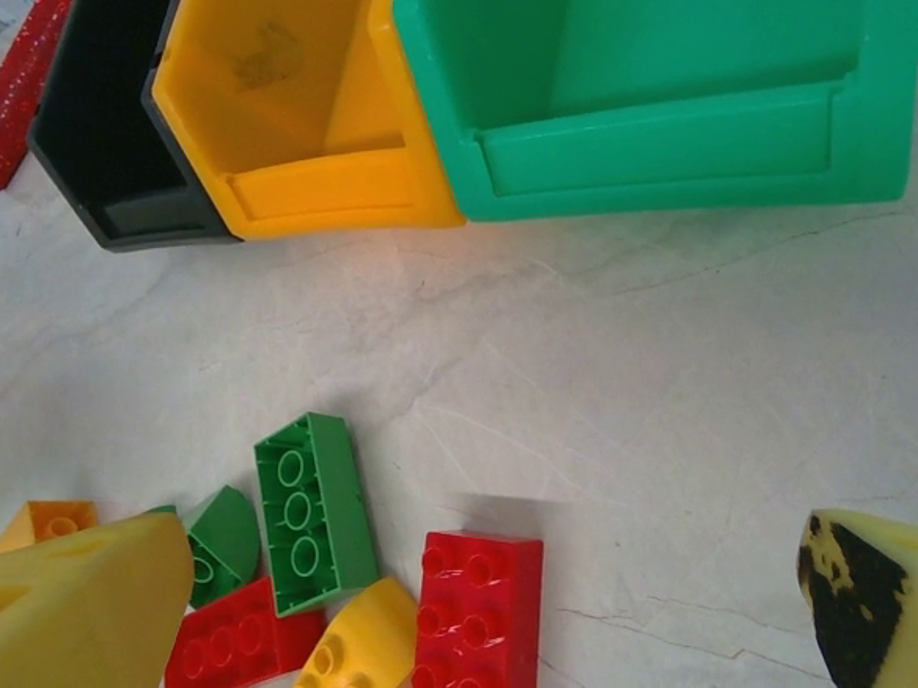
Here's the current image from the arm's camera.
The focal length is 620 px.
Operator: If the green brick at (321,550) were pushed to the right in the image, would it end up nearer the photo's centre?
Robot: yes
Operator: Using clock directions with 12 straight ahead, is the green brick at (321,550) nearer 3 o'clock or 9 o'clock for someone in front of the camera facing it?
Robot: 3 o'clock
Operator: To push the orange bin at (286,95) aside, should the gripper travel along the left or right part of the frame?
Robot: left
